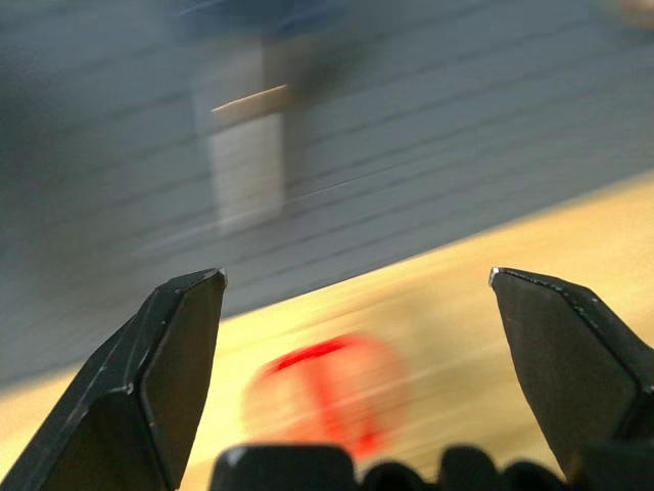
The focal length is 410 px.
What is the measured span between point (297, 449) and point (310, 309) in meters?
0.268

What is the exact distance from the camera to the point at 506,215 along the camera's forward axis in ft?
1.124

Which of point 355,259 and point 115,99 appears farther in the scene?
point 355,259

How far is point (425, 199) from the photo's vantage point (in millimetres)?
305

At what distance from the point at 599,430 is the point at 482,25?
9.02 inches

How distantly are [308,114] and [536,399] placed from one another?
0.629ft

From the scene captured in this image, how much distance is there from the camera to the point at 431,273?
1.063 ft

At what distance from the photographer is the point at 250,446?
0.051m

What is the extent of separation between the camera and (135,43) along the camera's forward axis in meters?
0.187

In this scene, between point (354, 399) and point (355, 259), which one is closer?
point (354, 399)

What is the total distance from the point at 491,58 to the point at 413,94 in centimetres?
5.2

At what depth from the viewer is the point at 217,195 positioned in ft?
0.826

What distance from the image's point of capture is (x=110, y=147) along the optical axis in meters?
0.216

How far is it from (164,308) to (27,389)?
0.333m

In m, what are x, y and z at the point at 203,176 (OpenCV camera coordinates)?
(-0.073, -0.043, 0.241)

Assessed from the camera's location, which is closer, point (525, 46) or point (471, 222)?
point (525, 46)

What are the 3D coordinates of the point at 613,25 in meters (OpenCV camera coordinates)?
(0.181, -0.141, 0.251)

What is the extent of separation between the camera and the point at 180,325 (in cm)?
7.5

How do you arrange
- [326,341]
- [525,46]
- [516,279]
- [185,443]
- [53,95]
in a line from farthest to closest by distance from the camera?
1. [326,341]
2. [525,46]
3. [53,95]
4. [516,279]
5. [185,443]

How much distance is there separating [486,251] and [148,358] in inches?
12.20

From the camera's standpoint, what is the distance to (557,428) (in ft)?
0.260

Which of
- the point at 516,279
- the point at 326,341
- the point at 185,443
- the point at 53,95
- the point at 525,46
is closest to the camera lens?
the point at 185,443

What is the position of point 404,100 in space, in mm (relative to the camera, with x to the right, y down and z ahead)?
(47, -90, 245)
